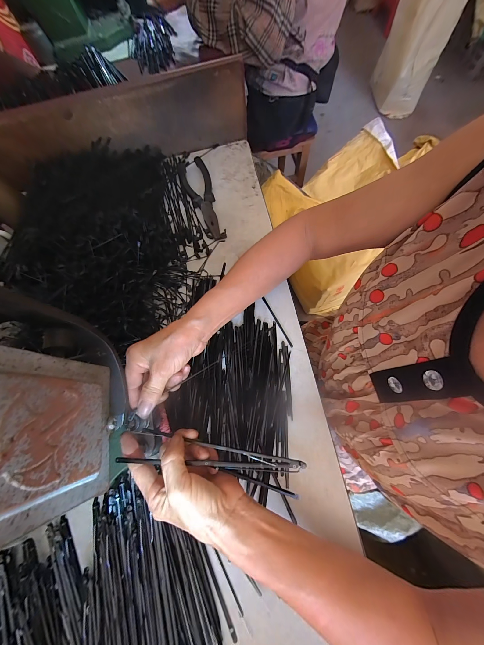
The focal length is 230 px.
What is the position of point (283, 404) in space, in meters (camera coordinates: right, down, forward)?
(0.056, 0.110, 0.309)

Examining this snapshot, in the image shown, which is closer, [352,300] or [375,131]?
[352,300]

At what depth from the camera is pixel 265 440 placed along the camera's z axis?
29.5 centimetres

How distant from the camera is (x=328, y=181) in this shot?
34.67 inches

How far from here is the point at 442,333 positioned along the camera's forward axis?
0.17m

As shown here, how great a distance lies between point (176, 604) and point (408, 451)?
29.0 cm

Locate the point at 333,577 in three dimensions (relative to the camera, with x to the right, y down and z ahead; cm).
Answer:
(7.7, 21.6, 19.5)

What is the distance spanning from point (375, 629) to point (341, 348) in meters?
0.23

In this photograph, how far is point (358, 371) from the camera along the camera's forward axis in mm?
256

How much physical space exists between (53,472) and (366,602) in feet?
0.84

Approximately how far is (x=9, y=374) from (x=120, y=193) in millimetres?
376

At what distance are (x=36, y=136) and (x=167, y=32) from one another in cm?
52.2

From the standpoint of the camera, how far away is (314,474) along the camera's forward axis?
28.3 cm

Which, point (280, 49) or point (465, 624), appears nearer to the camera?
point (465, 624)

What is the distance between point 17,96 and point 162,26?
425 millimetres

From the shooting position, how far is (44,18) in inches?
23.42

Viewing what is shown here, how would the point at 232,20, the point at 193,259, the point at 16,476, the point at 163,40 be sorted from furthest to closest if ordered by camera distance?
the point at 163,40
the point at 232,20
the point at 193,259
the point at 16,476

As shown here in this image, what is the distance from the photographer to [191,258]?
396mm

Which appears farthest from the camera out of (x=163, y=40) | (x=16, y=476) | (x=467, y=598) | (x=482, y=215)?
(x=163, y=40)

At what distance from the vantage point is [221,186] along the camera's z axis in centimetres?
44.1

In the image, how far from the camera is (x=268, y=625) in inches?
9.56

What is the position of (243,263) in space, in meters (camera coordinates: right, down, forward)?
(0.002, -0.073, 0.289)

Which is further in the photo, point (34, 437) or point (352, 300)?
point (352, 300)
